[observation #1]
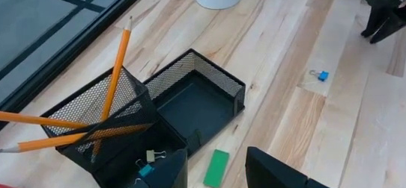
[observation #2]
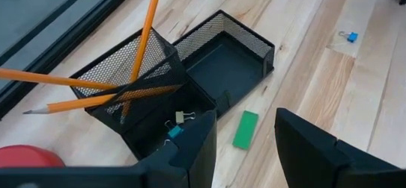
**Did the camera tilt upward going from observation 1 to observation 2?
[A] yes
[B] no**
[B] no

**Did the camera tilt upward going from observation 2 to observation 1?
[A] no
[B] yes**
[B] yes

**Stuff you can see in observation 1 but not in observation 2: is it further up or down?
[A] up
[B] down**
[A] up

